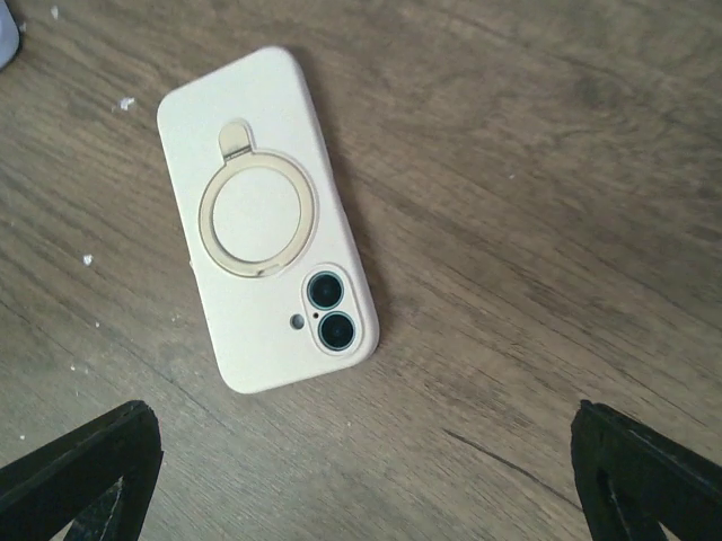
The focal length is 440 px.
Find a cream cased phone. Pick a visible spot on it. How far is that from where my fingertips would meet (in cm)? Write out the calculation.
Where the fingertips would meet: pixel (366, 429), depth ≈ 9.5 cm
Cream cased phone: pixel (289, 310), depth ≈ 19.1 cm
Ahead = object depth − fingertip depth = 19.1 − 9.5 = 9.6 cm
Right of the fingertips ≈ -3.2 cm
Down from the fingertips ≈ -1.7 cm
Distance = √(ahead² + right² + down²) = √(9.6² + (-3.2)² + (-1.7)²) = 10.3 cm
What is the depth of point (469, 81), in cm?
19.1
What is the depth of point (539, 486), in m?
0.175
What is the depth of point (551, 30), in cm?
18.5
